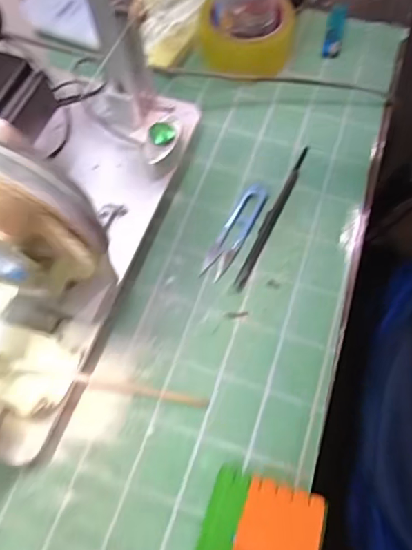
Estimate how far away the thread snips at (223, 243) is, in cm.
44.2
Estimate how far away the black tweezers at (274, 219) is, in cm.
45.3
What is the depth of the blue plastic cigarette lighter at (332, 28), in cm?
56.4
